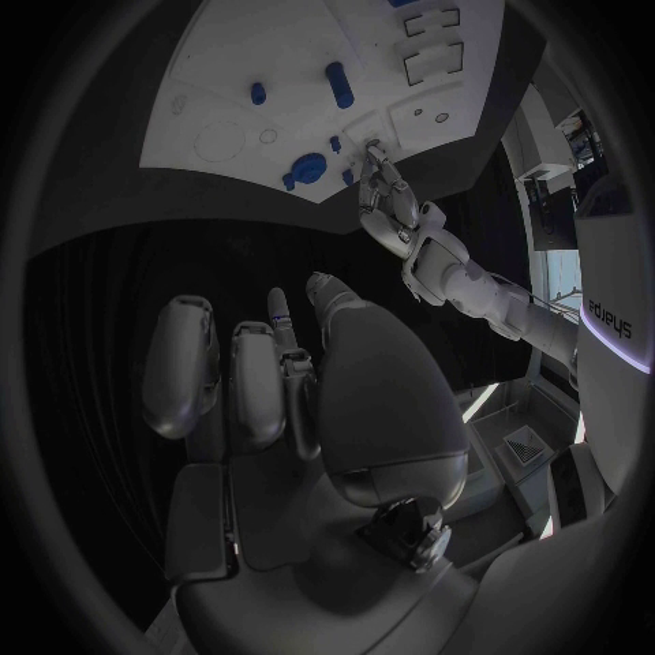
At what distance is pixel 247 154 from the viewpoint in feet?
0.65

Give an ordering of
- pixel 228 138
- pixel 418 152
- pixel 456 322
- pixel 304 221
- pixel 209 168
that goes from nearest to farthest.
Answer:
1. pixel 228 138
2. pixel 209 168
3. pixel 418 152
4. pixel 304 221
5. pixel 456 322

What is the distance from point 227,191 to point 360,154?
24.2cm

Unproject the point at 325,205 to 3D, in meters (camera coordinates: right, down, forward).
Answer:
(0.007, -0.265, 0.458)

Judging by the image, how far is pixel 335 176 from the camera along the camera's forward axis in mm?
330

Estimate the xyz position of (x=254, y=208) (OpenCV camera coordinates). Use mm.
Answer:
(-150, -209, 354)

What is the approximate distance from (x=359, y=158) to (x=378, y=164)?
0.224 ft

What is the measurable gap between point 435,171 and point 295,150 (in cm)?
38.2

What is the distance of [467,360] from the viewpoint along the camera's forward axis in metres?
1.01

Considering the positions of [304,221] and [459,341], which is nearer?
[304,221]

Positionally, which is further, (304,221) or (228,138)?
(304,221)

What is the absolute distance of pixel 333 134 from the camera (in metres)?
0.21

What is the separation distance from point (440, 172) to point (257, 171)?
0.46 meters

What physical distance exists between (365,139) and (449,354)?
1.16 metres

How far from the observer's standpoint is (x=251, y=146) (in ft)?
0.61

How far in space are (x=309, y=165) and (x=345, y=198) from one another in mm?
232

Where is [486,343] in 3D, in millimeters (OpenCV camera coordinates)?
(1097, 88, 942)

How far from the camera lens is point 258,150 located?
198mm

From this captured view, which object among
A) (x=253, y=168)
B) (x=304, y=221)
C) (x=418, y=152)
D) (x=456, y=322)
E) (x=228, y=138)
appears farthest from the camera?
(x=456, y=322)

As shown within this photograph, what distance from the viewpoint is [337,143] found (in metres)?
0.22

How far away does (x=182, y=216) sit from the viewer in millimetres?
257

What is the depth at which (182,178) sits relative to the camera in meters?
0.18

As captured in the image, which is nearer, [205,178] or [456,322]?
[205,178]
